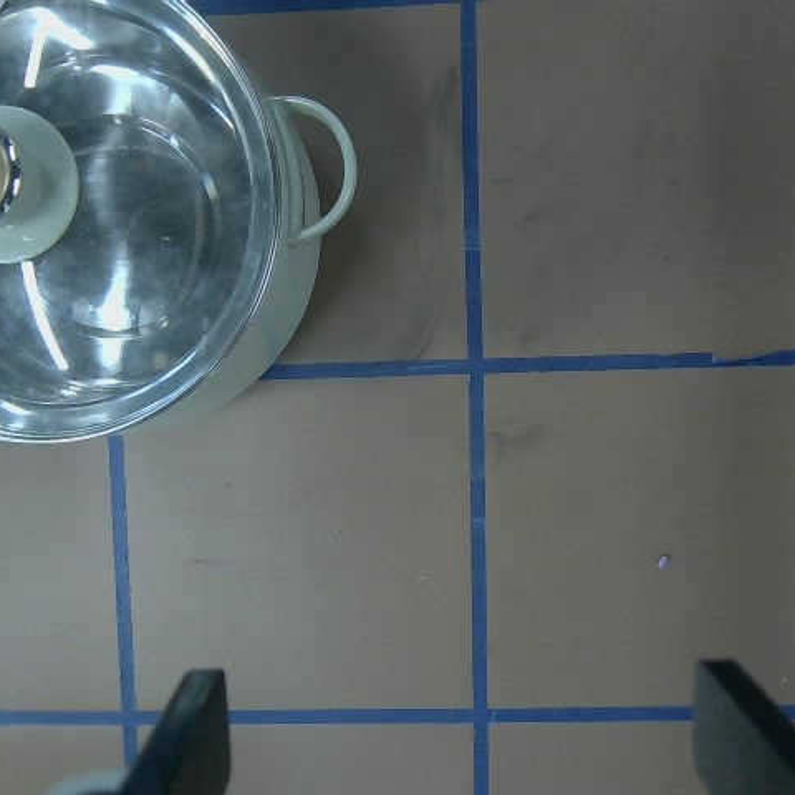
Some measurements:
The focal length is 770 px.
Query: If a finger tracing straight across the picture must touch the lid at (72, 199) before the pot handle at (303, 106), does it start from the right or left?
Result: left
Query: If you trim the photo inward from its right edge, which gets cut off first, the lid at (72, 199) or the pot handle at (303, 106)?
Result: the pot handle
